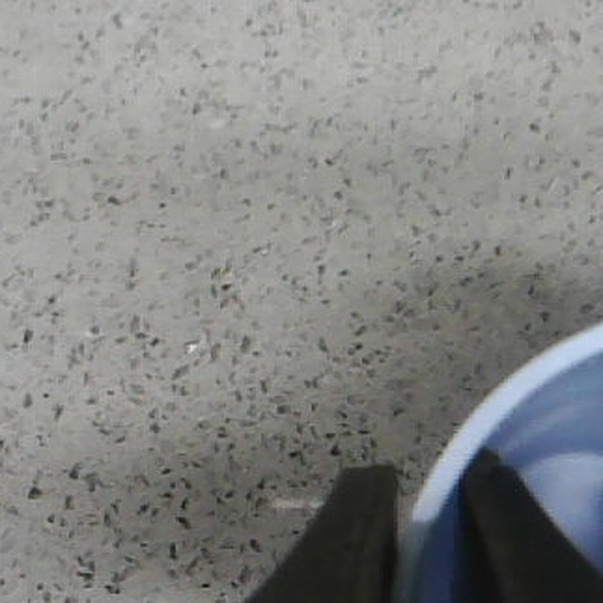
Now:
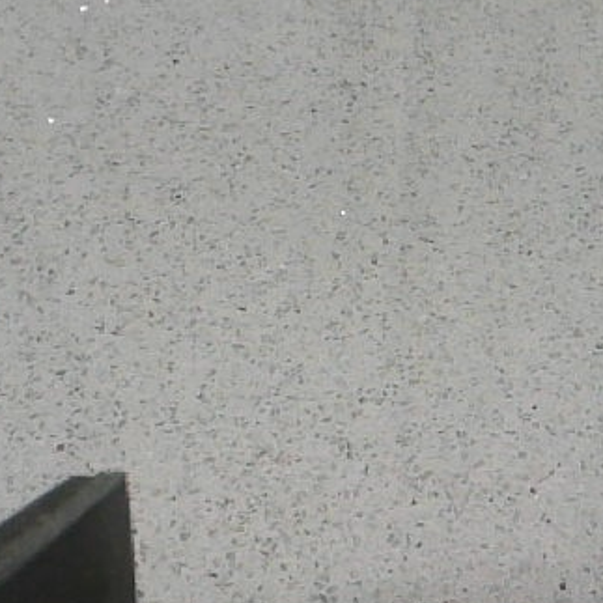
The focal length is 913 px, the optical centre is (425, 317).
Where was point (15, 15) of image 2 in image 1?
out of view
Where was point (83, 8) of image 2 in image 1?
out of view
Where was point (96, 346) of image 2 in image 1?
out of view
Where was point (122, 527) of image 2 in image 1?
on the gripper
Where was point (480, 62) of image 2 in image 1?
out of view
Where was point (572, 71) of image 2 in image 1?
out of view
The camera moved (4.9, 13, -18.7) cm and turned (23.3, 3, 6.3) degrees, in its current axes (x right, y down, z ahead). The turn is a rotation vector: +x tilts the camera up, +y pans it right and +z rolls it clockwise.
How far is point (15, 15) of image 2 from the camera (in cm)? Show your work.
Match in image 1: out of view, so can't triangulate
Depth by eye ≈ 43.2 cm
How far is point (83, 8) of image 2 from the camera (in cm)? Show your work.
Match in image 1: out of view, so can't triangulate
Depth by eye ≈ 43.7 cm
